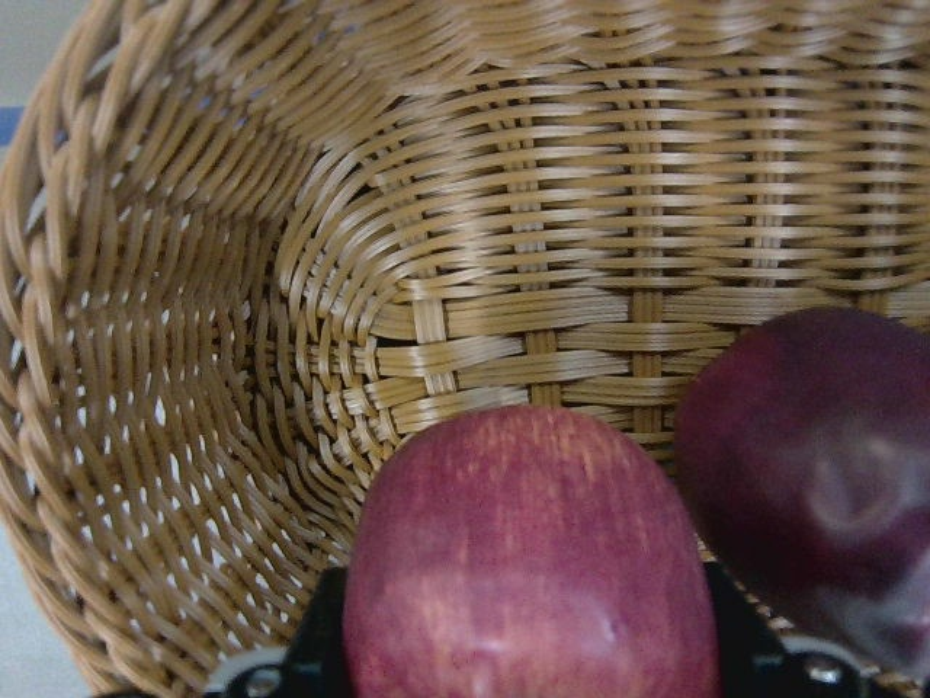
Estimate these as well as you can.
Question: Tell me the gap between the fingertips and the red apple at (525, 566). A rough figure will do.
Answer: Approx. 4 cm

